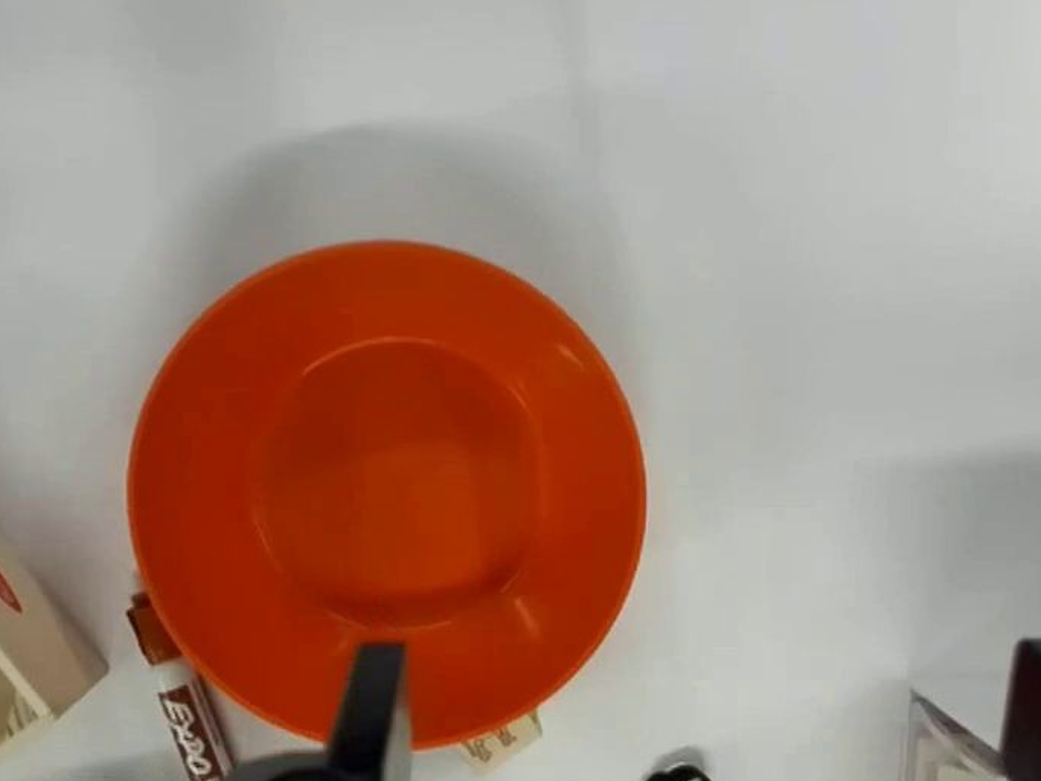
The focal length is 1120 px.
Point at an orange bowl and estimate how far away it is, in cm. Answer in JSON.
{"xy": [389, 455], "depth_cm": 43.4}
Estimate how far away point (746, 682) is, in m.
0.461
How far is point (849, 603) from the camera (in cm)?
45.5
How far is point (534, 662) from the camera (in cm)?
39.8
